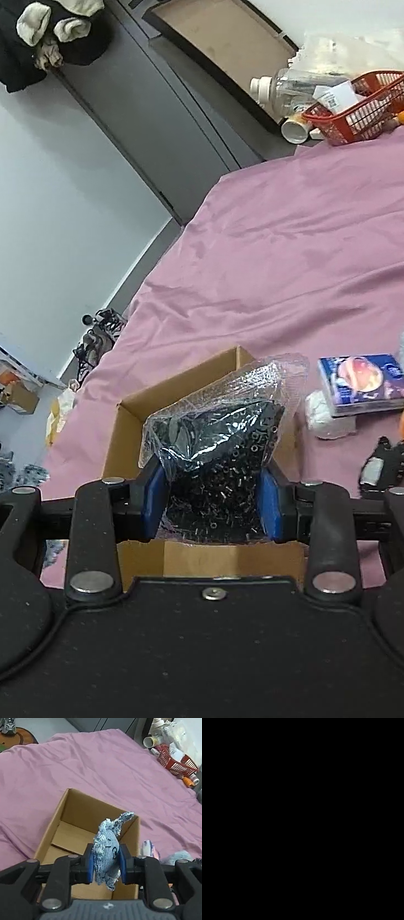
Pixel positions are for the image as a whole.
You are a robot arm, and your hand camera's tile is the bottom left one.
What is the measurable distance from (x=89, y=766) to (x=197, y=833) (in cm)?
41.5

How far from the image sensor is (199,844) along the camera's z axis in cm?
51.7

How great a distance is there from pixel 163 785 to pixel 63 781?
14.99 inches

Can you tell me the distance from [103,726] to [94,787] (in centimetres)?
111.1

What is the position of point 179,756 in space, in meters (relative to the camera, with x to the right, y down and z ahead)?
(0.357, -0.280, 0.777)

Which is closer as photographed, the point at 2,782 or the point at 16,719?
the point at 2,782

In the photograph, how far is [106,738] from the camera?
67.5 centimetres

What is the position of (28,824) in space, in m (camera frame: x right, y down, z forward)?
(-0.145, 0.013, 0.359)

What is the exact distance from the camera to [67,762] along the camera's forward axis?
1.655 feet

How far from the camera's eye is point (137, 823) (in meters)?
0.352

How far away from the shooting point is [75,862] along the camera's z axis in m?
0.106

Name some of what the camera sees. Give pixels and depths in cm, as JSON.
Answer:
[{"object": "knitted blue toy", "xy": [106, 857], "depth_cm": 13.6}, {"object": "cardboard box", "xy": [68, 834], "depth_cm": 38.2}]

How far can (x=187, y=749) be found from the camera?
3.089ft

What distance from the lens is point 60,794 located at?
43.8cm

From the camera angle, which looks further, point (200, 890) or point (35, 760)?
point (35, 760)

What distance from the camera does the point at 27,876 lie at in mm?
81

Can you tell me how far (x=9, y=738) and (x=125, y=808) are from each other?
3.367 feet

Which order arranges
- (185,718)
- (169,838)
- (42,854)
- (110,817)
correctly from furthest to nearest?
(185,718) > (169,838) > (110,817) > (42,854)
